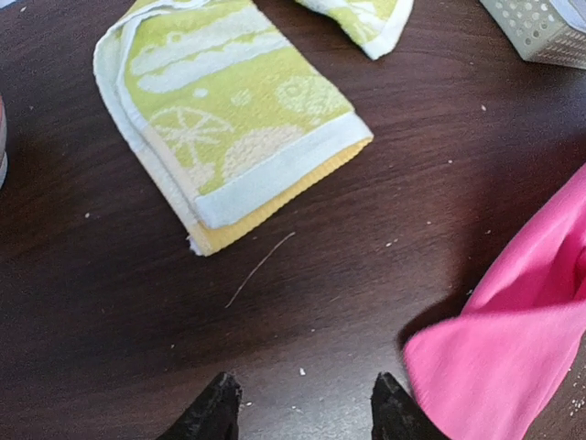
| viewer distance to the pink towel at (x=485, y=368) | 15.7 cm |
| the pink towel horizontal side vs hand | right |
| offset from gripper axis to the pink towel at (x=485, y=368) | right by 11.5 cm, then down by 5.8 cm |
